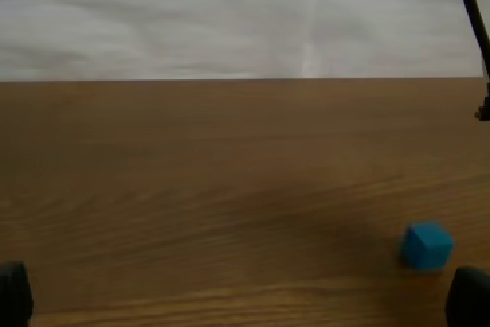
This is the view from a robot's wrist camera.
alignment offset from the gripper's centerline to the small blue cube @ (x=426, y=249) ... right by 14.5 centimetres / down by 15.9 centimetres
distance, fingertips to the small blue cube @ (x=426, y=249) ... 29.1 centimetres
